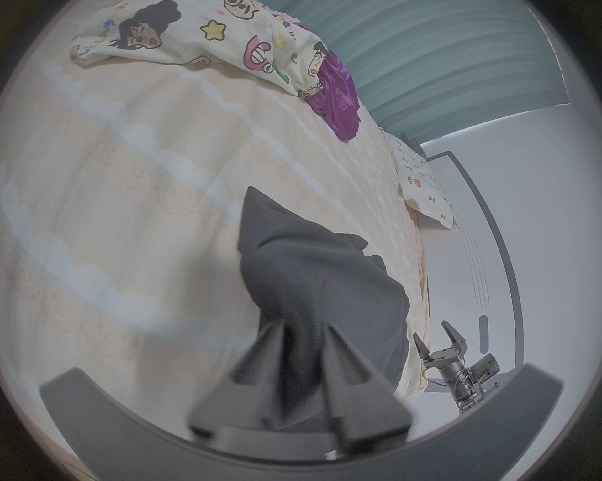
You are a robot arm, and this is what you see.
[INFO] camera-to-spot at pixel 386,162 distance: 60.6 centimeters
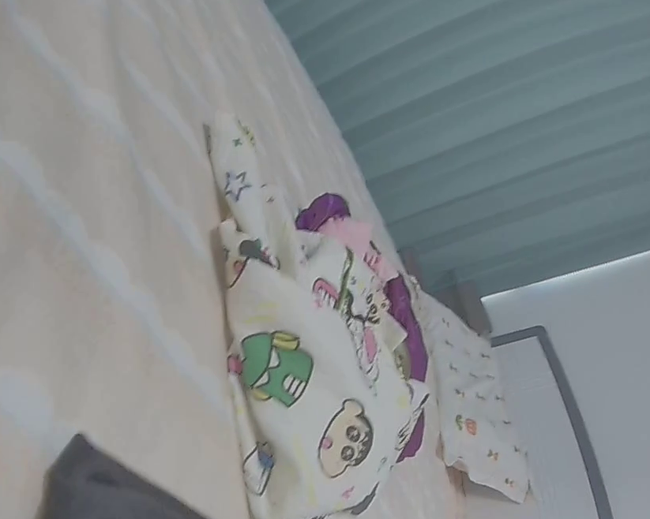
[INFO] camera-to-spot at pixel 2,388 distance: 9.9 centimeters
